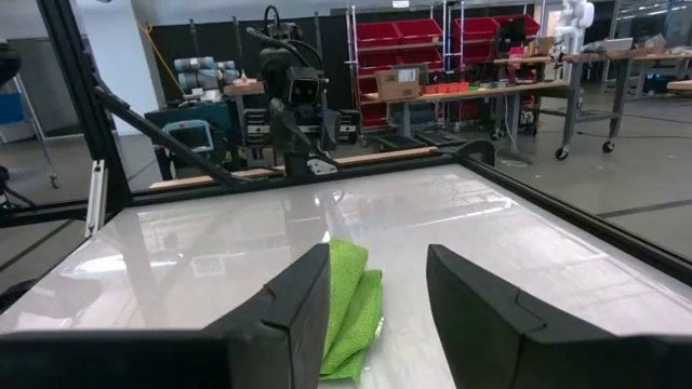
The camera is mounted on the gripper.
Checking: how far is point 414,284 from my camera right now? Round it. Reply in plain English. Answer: I'd estimate 0.4 metres.
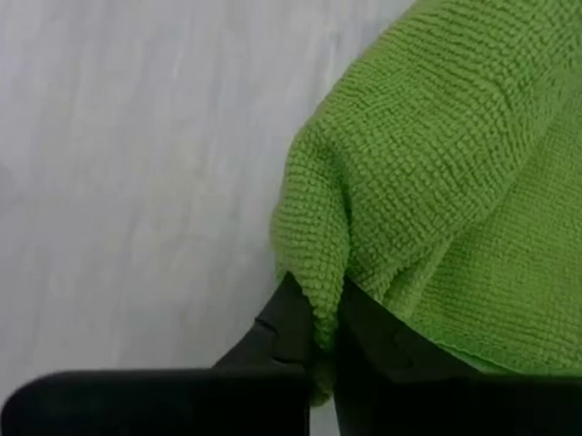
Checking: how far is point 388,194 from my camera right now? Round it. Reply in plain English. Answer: I'd estimate 0.1 metres.
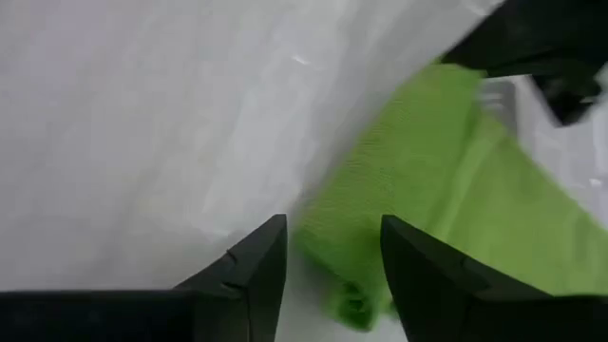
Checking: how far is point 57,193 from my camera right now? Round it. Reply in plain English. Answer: I'd estimate 0.1 metres.
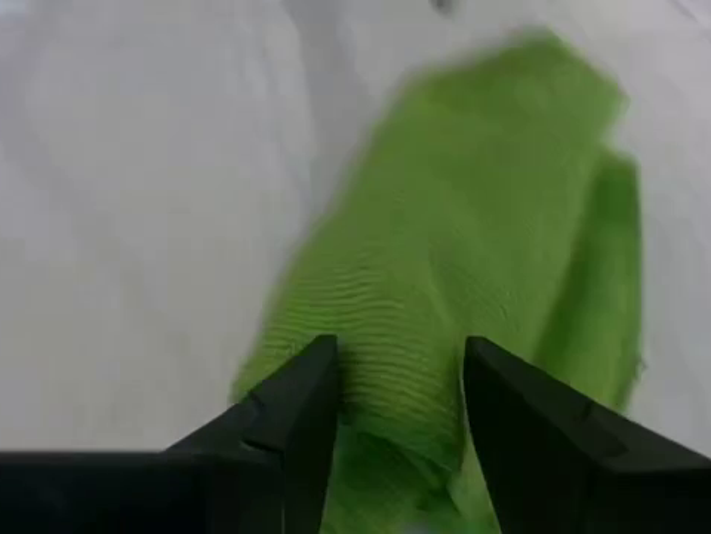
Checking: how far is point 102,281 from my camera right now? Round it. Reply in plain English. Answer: I'd estimate 0.2 metres.
